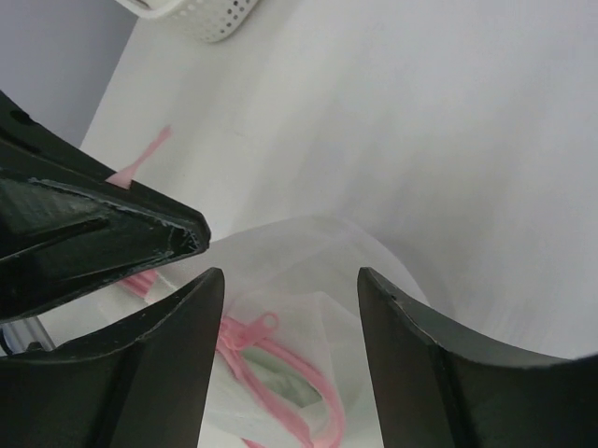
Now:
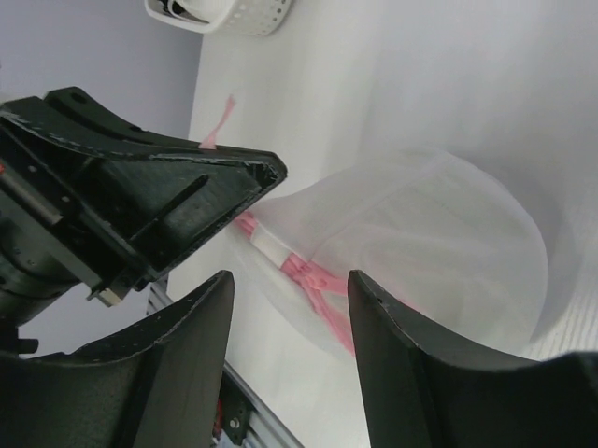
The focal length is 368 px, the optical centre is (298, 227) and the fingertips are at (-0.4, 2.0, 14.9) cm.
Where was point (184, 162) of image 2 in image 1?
[79, 198]
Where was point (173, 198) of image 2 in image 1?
[51, 230]
